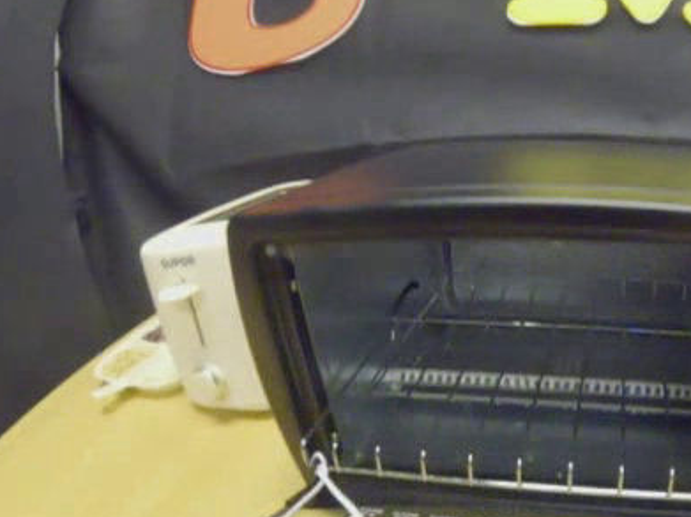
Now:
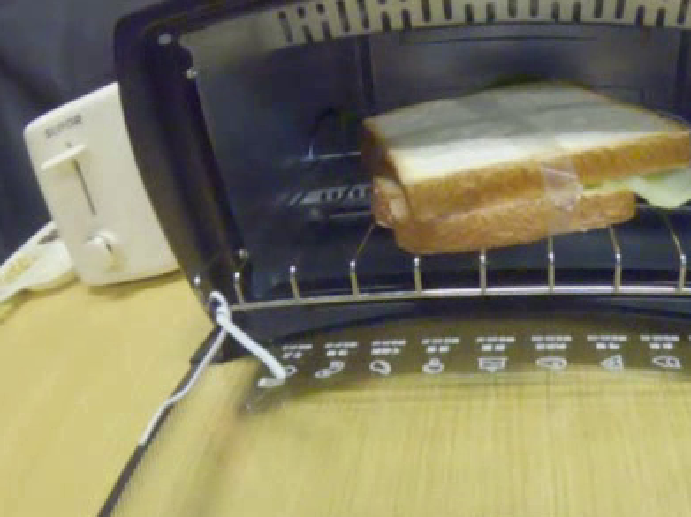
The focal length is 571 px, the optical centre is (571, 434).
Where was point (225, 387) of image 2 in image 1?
out of view
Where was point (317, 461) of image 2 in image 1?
out of view
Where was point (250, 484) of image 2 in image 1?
out of view
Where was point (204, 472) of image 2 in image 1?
out of view
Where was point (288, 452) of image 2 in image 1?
out of view
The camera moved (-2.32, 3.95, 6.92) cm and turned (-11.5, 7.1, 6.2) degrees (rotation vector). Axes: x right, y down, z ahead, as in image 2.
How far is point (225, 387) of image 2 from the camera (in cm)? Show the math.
Match in image 1: out of view, so can't triangulate
Depth ≈ 21.9 cm
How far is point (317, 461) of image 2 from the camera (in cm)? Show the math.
Match in image 1: out of view, so can't triangulate
Depth ≈ 19.4 cm
